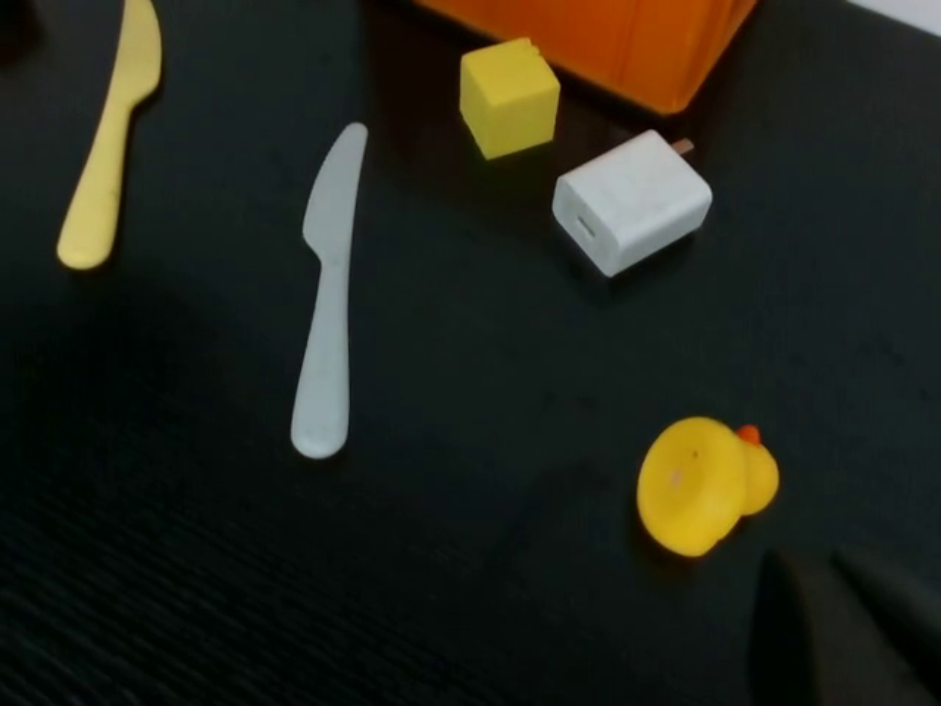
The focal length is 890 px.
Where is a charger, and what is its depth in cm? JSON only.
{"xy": [635, 199], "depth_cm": 39.7}
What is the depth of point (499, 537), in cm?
35.1
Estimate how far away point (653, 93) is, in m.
0.448
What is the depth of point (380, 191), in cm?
42.8
